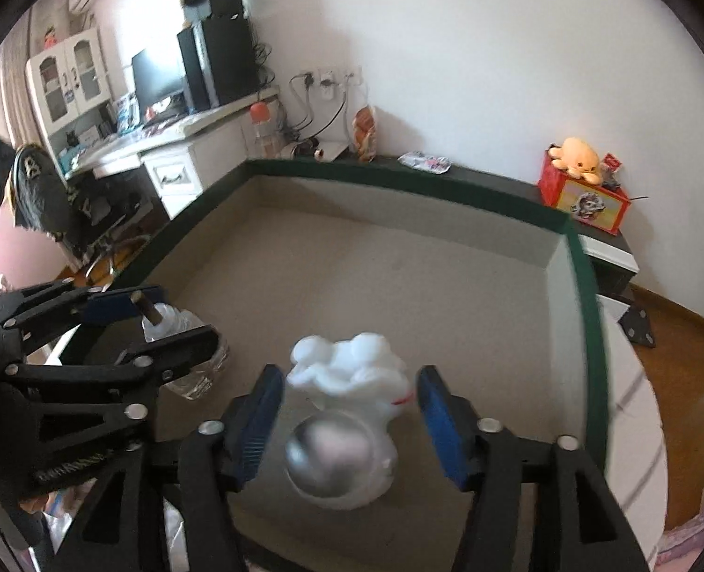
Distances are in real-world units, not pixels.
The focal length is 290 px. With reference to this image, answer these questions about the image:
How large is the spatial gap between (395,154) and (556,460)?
1184 millimetres

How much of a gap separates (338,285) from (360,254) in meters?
0.033

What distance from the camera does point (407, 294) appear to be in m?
0.188

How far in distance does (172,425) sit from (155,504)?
0.334 ft

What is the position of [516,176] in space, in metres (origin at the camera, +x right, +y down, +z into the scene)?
(0.640, -0.434, 0.941)

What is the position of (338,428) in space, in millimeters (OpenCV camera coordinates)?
(-4, 47, 88)

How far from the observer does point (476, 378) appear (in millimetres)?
144

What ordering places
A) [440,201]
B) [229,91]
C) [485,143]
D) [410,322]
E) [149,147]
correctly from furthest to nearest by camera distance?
[485,143] > [229,91] > [149,147] > [440,201] > [410,322]

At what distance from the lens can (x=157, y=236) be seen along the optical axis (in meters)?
0.172

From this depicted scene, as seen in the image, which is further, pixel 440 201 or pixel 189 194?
pixel 189 194

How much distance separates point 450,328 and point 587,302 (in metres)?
0.086

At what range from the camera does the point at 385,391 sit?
0.099 m

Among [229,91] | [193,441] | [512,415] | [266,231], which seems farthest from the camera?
[229,91]

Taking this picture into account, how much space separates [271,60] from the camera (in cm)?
89.9

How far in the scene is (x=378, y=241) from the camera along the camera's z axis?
22.3 cm

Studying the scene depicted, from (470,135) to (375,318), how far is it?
1027mm

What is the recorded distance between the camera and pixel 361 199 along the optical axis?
0.734ft

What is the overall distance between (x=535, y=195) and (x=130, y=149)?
1.523 meters

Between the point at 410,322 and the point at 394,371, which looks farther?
the point at 410,322

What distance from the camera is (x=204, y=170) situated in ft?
2.624

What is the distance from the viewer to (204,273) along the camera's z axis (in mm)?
212

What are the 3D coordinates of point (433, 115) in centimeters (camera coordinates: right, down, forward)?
(30.2, -63.3, 90.3)

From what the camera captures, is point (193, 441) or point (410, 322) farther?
point (410, 322)
